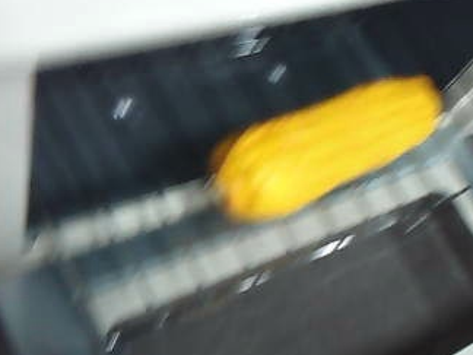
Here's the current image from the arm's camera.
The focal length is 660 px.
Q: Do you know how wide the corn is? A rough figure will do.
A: Approx. 4 centimetres.
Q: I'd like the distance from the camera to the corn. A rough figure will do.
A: Approx. 28 centimetres.
